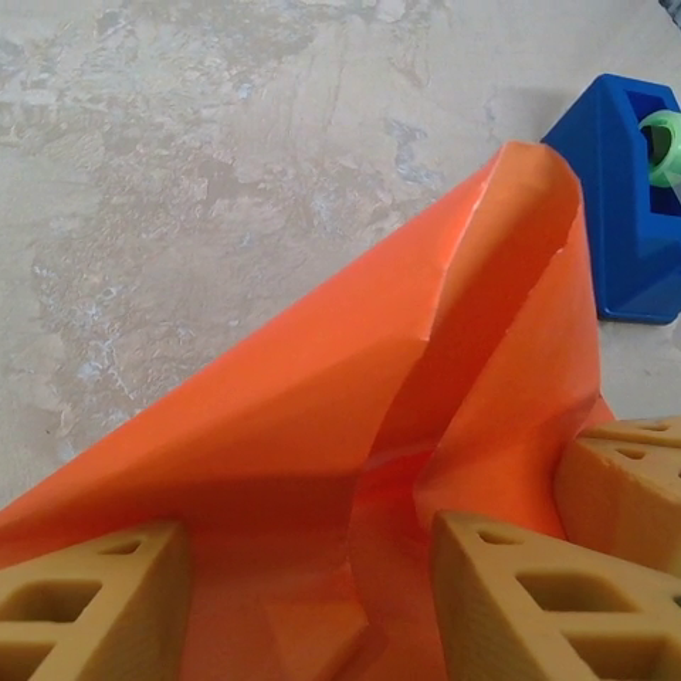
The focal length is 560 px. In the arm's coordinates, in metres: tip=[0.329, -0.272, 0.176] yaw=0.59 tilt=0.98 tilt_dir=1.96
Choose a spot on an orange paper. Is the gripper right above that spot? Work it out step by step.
Orange paper: at (324, 481)
Where the gripper would land: (305, 538)
Gap right in the image ≈ -0.001 m
Gap up in the image ≈ 0.006 m
Image right, in the arm's axes = (cos(yaw), sin(yaw)) = (cos(0.59), sin(0.59)) = (0.831, 0.556)
Image up, in the arm's axes = (-sin(yaw), cos(yaw)) = (-0.556, 0.831)
Move = gap right · image right + gap up · image up = -0.001 · (0.831, 0.556) + 0.006 · (-0.556, 0.831) = (-0.004, 0.004) m
New position = tip + move = (0.329, -0.272) + (-0.004, 0.004) = (0.325, -0.268) m
Length of the move = √((-0.004)² + 0.004²) = 0.006 m
Lined up (within 0.02 m)? 0.006 < 0.02, so yes
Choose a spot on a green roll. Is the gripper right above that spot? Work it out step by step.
Green roll: at (677, 134)
Where the gripper would land: (305, 538)
Gap right in the image ≈ 0.254 m
Gap up in the image ≈ 0.251 m
Image right, in the arm's axes = (cos(yaw), sin(yaw)) = (cos(0.59), sin(0.59)) = (0.831, 0.556)
Image up, in the arm's axes = (-sin(yaw), cos(yaw)) = (-0.556, 0.831)
Move = gap right · image right + gap up · image up = 0.254 · (0.831, 0.556) + 0.251 · (-0.556, 0.831) = (0.072, 0.350) m
New position = tip + move = (0.329, -0.272) + (0.072, 0.350) = (0.401, 0.078) m
Length of the move = √(0.072² + 0.350²) = 0.357 m
Lined up (within 0.02 m)? 0.357 ≥ 0.02, so no
